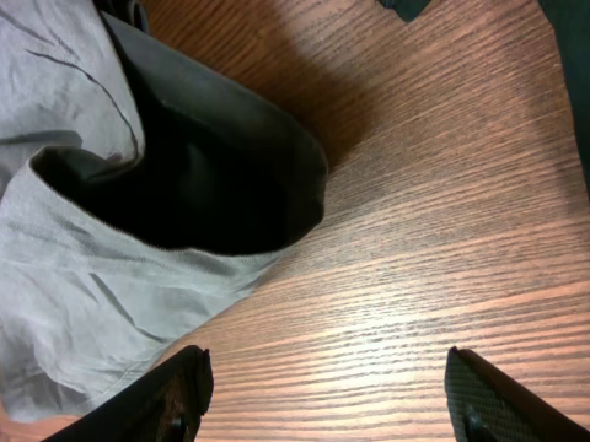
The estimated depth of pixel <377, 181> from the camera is 152 millimeters.
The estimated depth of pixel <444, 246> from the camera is 148 millimeters.
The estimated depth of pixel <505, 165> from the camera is 125 millimeters.
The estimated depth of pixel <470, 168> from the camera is 132 millimeters.
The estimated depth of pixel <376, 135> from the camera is 145 millimeters.
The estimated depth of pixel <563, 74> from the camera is 107 millimeters.
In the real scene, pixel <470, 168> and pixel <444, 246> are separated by 32 millimeters, point to point.
